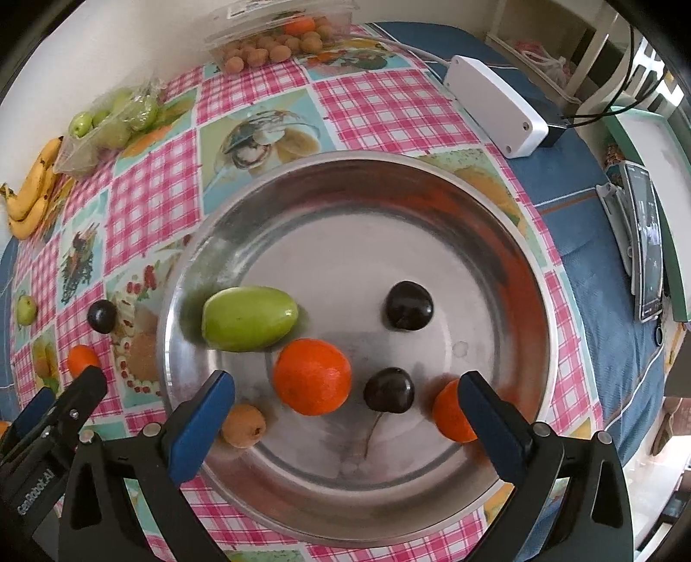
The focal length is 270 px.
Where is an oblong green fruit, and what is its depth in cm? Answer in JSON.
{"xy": [251, 319], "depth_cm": 12.8}
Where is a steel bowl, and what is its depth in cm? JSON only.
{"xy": [346, 158], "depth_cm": 14.3}
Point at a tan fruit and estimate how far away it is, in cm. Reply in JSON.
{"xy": [244, 426], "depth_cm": 12.7}
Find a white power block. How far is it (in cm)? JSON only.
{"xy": [497, 113], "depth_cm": 16.0}
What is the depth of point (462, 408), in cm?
9.8
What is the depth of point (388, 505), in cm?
12.2
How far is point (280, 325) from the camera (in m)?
0.133
